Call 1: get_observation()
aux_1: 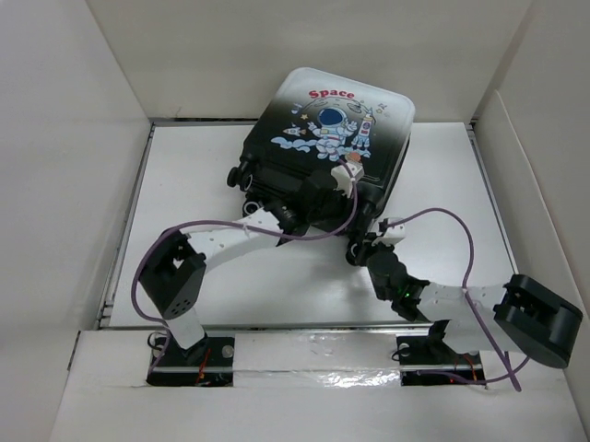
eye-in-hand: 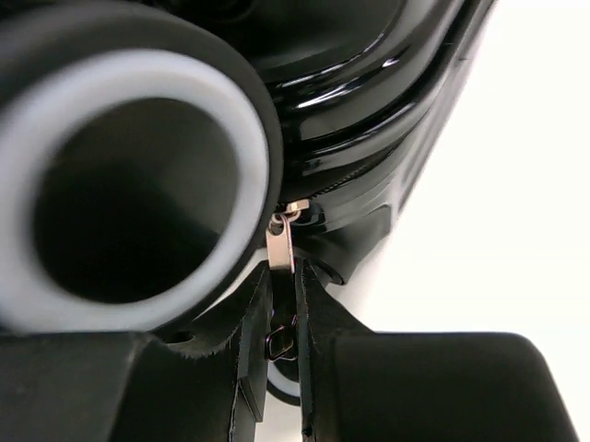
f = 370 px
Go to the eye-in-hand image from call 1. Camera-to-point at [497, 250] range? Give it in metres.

0.214 m

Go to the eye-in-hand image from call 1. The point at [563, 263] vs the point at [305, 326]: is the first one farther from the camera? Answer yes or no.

yes

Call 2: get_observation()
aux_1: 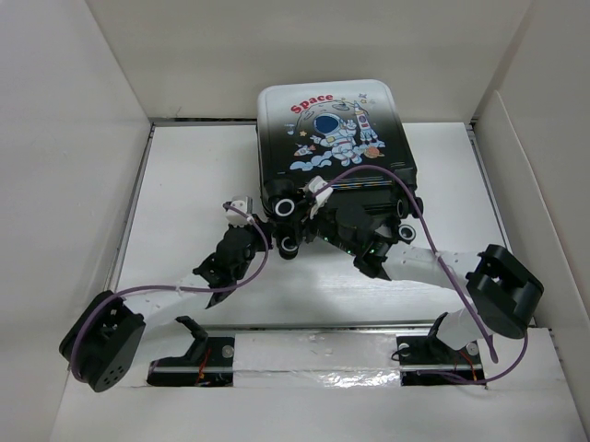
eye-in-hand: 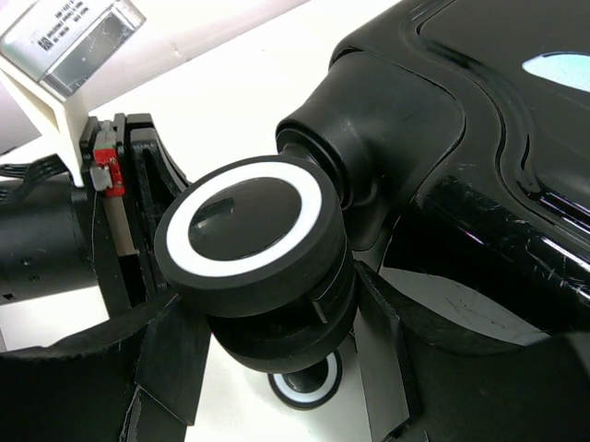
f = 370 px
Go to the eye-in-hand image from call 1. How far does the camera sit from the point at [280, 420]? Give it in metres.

0.202 m

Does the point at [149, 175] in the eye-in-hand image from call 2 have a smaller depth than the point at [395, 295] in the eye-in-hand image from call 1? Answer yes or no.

yes

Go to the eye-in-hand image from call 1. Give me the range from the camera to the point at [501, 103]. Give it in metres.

0.261 m

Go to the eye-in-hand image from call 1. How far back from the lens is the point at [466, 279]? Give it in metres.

0.211 m

